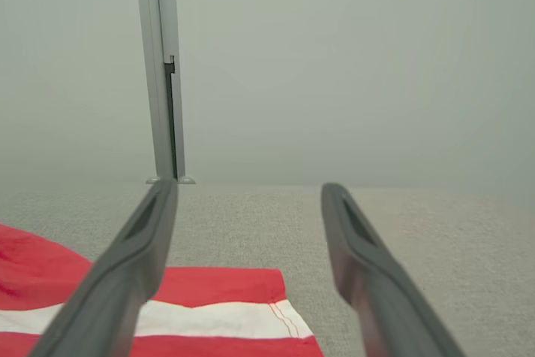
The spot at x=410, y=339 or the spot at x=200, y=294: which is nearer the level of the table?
spot at x=200, y=294
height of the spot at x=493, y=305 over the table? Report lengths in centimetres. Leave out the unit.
0.0
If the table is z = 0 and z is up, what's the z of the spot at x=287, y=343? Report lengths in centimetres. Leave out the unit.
2.7
